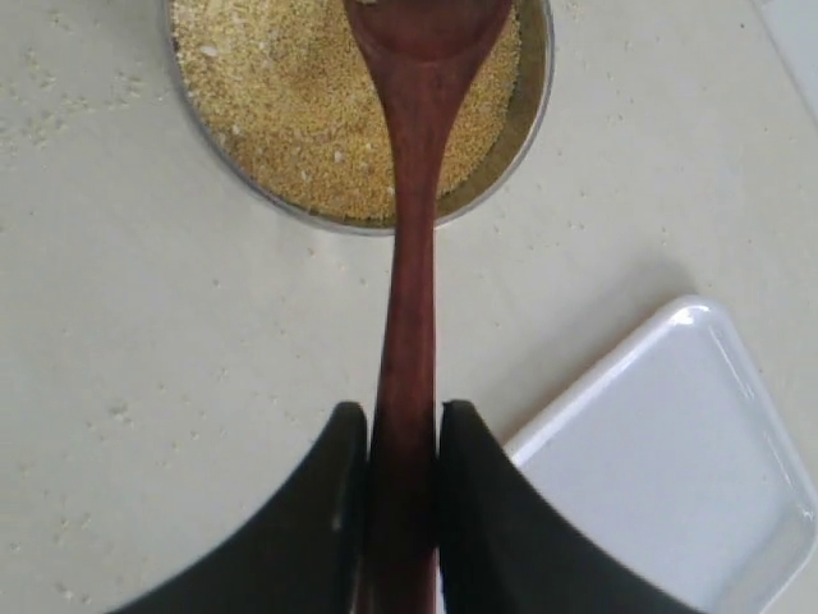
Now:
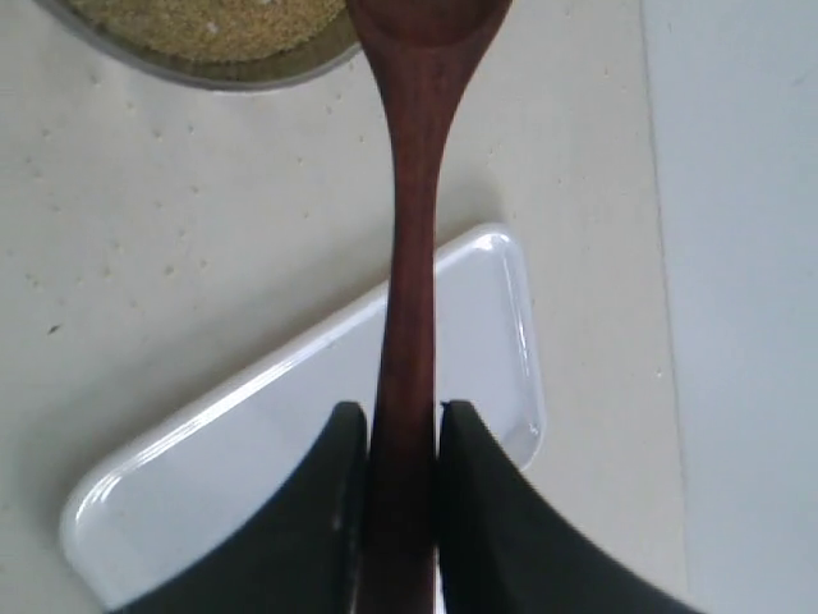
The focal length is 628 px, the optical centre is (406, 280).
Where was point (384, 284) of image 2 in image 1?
[586, 377]
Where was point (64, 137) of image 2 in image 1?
[297, 301]
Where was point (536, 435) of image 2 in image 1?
[811, 519]
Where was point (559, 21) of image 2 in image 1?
[701, 92]
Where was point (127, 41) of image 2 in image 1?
[332, 216]
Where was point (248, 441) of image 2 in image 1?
hidden
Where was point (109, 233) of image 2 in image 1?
[339, 371]
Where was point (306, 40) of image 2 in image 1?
[465, 179]
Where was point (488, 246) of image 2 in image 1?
[689, 320]
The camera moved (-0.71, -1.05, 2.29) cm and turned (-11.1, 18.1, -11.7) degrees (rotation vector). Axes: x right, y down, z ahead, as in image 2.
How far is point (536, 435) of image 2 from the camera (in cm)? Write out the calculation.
Same point in image 1: (811, 519)
Lens distortion: small
Without the rotation = (811, 519) rotated by (11.1, -18.1, 11.7) degrees = (524, 413)
Shift in y = 413 − 435 = -22 px
Pixels from centre = 413 − 280 = 133 px
Depth = (focal length × move down − pixels from centre × move ahead) ÷ shift = (628 × (-1.05) − 133 × 2.29) ÷ (-22) = (-659.4 − 304.57) ÷ (-22) = -963.97 ÷ (-22) = 43.8 cm
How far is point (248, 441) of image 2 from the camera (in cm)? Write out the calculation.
Same point in image 1: hidden, so can't triangulate
Estimated depth ≈ 30.1 cm
